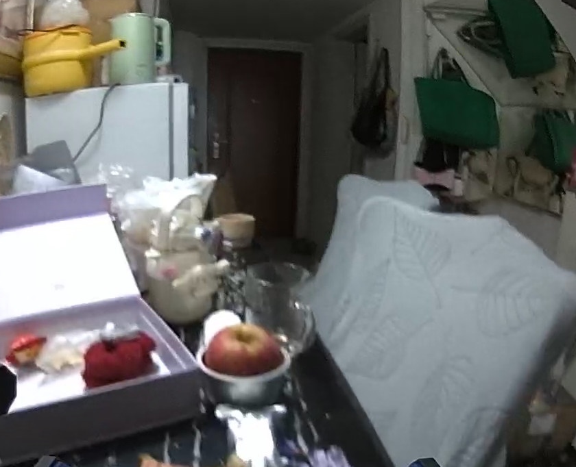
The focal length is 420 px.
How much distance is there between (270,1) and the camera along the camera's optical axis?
2681 mm

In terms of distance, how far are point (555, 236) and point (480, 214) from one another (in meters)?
0.468

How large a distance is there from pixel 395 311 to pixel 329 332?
16.1 centimetres

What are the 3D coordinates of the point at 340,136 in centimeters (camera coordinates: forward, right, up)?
(354.2, 45.1, 83.9)

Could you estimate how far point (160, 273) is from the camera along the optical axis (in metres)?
0.586

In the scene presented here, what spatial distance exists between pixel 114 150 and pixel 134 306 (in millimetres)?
794

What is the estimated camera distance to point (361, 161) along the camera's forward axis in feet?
9.840

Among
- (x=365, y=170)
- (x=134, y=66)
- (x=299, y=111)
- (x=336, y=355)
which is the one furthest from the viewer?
(x=299, y=111)

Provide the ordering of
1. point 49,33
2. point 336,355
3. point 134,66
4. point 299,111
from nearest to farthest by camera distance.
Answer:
point 336,355
point 49,33
point 134,66
point 299,111

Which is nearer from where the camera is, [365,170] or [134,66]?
[134,66]

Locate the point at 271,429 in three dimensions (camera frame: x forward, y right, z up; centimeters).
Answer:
(34.0, -1.3, -17.0)

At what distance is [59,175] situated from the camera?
0.769 meters

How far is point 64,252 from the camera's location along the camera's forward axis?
1.965 feet

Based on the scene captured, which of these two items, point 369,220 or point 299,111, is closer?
point 369,220

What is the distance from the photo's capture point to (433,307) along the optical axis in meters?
0.558

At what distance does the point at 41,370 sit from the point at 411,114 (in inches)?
79.87

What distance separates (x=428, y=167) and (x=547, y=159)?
79.7cm

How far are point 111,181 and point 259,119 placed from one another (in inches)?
128.96

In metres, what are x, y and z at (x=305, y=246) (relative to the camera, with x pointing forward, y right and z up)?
(3.983, 0.163, -0.124)

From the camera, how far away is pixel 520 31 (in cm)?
189.6

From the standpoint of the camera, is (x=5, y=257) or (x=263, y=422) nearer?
(x=263, y=422)

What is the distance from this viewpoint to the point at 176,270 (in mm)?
584

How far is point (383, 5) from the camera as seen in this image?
7.515ft
